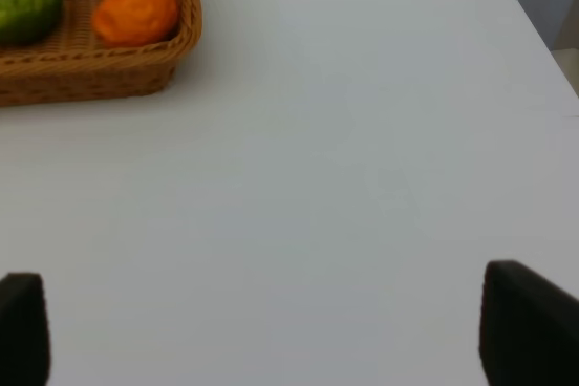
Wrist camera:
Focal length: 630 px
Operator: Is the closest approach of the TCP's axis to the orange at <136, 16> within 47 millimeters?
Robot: No.
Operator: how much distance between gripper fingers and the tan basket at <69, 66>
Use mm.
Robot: 400 millimeters.
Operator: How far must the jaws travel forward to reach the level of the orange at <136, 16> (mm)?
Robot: 415 millimeters.
